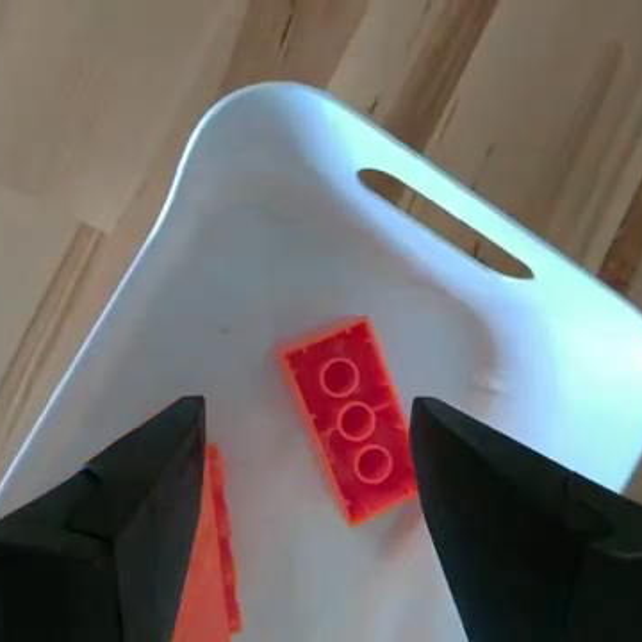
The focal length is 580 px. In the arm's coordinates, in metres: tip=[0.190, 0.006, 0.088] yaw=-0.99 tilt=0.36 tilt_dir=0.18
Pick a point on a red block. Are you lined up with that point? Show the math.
Red block: at (334, 364)
Where the gripper would land: (254, 375)
Gap right in the image ≈ 0.024 m
Gap up in the image ≈ 0.004 m
Image right, in the arm's axes = (cos(yaw), sin(yaw)) = (cos(-0.99), sin(-0.99)) = (0.549, -0.836)
Image up, in the arm's axes = (-sin(yaw), cos(yaw)) = (0.836, 0.549)
Move = gap right × image right + gap up × image up = 0.024 × (0.549, -0.836) + 0.004 × (0.836, 0.549) = (0.017, -0.018) m
Goal = tip + move = (0.190, 0.006) + (0.017, -0.018) = (0.207, -0.012) m
Distance to move = √(0.017² + (-0.018)²) = 0.025 m
Lined up (within 0.02 m)? 0.025 ≥ 0.02, so no
